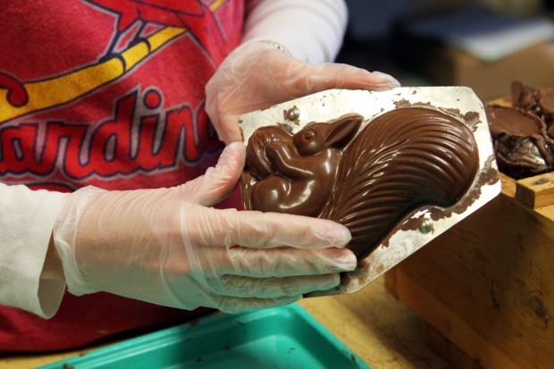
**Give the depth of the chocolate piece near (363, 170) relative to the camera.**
66.4 cm

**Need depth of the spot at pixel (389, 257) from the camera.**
66.0 cm

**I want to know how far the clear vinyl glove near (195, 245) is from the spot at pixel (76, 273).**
9.4 cm

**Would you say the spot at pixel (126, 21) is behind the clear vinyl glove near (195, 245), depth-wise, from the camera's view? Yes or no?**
Yes

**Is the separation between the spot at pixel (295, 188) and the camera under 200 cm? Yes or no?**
Yes

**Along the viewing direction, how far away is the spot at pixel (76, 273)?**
68.4 cm

